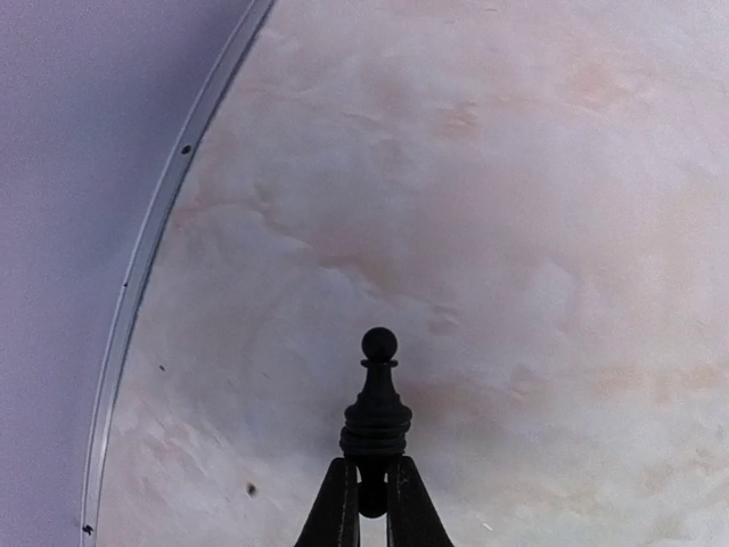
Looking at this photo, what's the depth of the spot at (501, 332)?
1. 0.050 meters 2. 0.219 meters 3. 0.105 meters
3
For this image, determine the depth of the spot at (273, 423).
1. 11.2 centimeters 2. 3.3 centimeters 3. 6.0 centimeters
1
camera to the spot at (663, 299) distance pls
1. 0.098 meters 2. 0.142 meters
1
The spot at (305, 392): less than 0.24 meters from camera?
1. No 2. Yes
2
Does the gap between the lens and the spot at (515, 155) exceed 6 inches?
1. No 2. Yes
1
